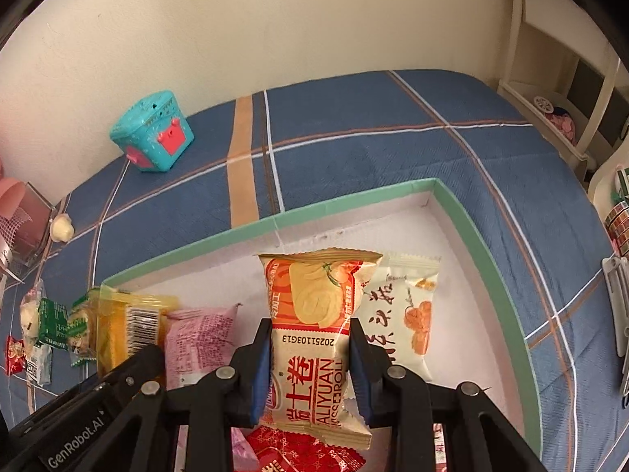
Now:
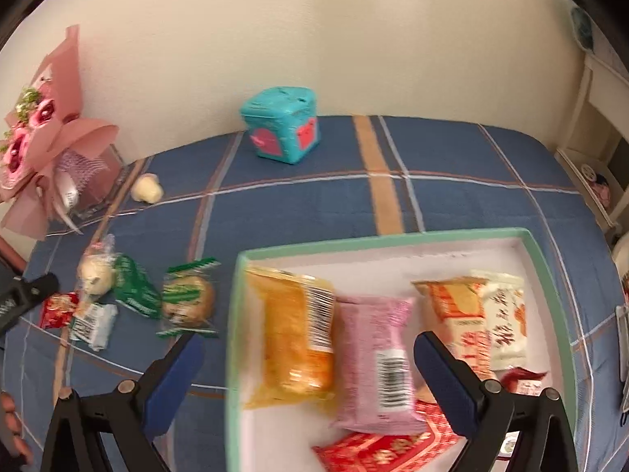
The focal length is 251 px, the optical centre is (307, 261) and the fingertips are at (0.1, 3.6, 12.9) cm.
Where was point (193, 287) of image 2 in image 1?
[82, 320]
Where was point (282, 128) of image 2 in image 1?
[140, 141]
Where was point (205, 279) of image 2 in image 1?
[90, 310]
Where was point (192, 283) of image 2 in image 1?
[81, 316]
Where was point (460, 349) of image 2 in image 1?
[283, 386]
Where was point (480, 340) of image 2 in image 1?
[321, 375]
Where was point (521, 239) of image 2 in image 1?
[431, 194]
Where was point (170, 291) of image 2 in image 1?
[70, 326]
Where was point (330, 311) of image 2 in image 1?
[153, 332]
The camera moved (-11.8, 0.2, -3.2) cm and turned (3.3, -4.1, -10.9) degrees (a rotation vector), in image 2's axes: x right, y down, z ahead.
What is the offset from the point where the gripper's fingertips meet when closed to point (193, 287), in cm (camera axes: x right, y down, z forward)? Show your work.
Match in image 1: (82, 320)
Lens distortion: too large to triangulate
Depth by eye: about 21.8 cm
Right of the camera: about -10.7 cm
Down from the camera: about 2.4 cm
From the fingertips = (right, down, depth) - fingertips = (-10.7, 2.4, 21.8) - (0.1, 3.6, 12.9) = (-10.8, -1.2, 8.9) cm
Would closing now pinch that exact spot? no
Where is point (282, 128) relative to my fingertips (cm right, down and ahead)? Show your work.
Match in image 1: (140, 141)
Lens distortion: too large to triangulate
Depth by eye: about 26.9 cm
Right of the camera: about -2.9 cm
Down from the camera: about -15.9 cm
From the fingertips = (right, down, depth) - fingertips = (-2.9, -15.9, 26.9) - (0.1, 3.6, 12.9) = (-3.0, -19.5, 14.0) cm
Would closing now pinch that exact spot? no
